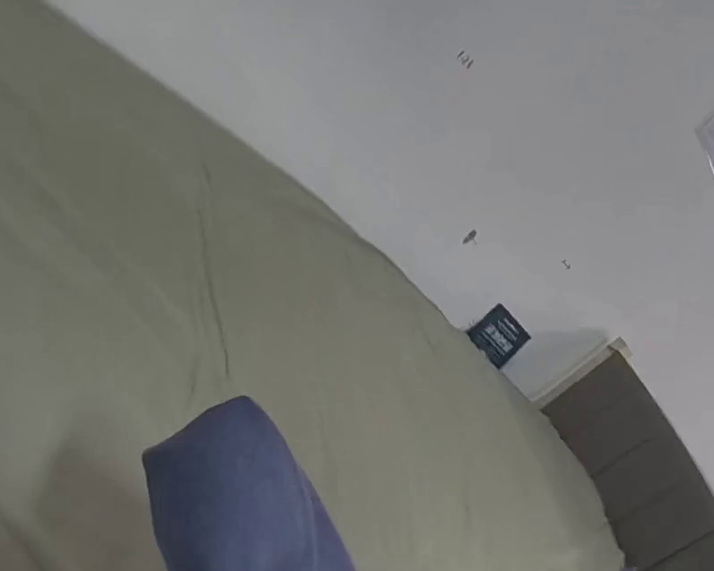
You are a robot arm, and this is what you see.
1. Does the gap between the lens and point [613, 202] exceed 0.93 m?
yes
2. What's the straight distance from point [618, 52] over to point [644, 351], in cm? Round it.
97 cm
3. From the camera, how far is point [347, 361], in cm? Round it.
60 cm
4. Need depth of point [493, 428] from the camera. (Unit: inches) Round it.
36 in
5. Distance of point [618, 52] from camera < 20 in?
no
